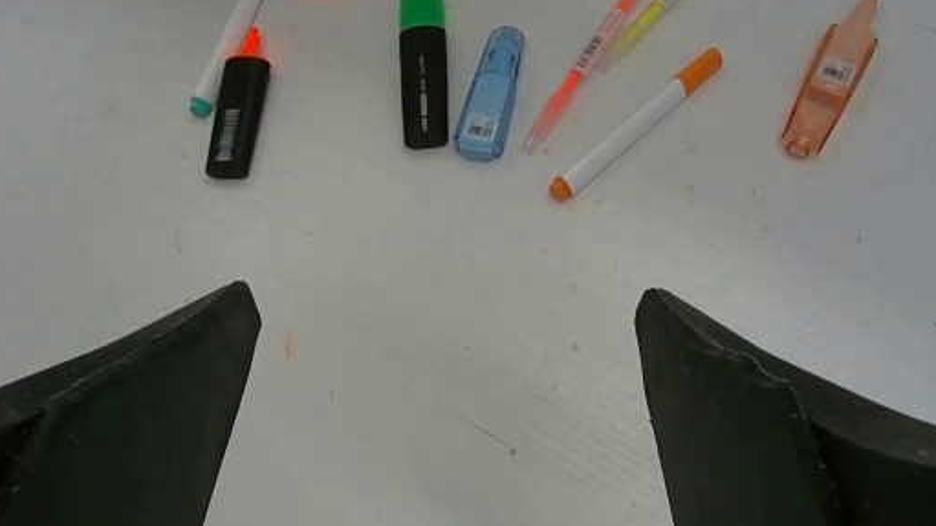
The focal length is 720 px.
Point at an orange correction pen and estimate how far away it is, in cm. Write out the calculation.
Location: (838, 66)
Opposite edges: (811, 62), (856, 84)
Size in the image = sqrt((856 - 811)**2 + (84 - 62)**2) = 50 px
Actual size ~ 2.5 cm
Depth = focal length * actual size / size in the image = 720 * 2.5 / 50 = 36.0 cm
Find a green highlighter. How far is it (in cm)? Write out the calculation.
Location: (424, 8)
Opposite edges: (402, 67), (446, 65)
Size in the image = sqrt((446 - 402)**2 + (67 - 65)**2) = 44 px
Actual size ~ 2.5 cm
Depth = focal length * actual size / size in the image = 720 * 2.5 / 44 = 40.9 cm
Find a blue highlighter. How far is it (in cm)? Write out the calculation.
Location: (484, 123)
Opposite edges: (472, 87), (516, 100)
Size in the image = sqrt((516 - 472)**2 + (100 - 87)**2) = 46 px
Actual size ~ 2.5 cm
Depth = focal length * actual size / size in the image = 720 * 2.5 / 46 = 39.1 cm
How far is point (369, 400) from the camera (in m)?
0.339
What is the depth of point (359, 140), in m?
0.403
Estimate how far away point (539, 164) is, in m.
0.382
